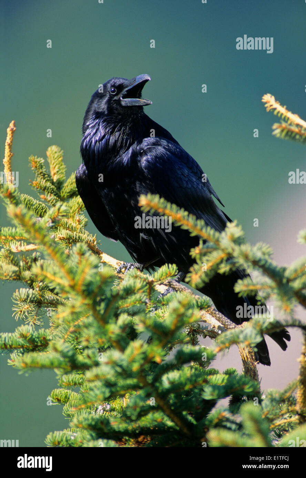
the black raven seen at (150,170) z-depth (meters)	0.878
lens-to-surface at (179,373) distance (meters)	0.510
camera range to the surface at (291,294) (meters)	0.490
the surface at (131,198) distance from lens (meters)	0.889
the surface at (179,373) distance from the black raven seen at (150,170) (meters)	0.429
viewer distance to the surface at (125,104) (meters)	0.926
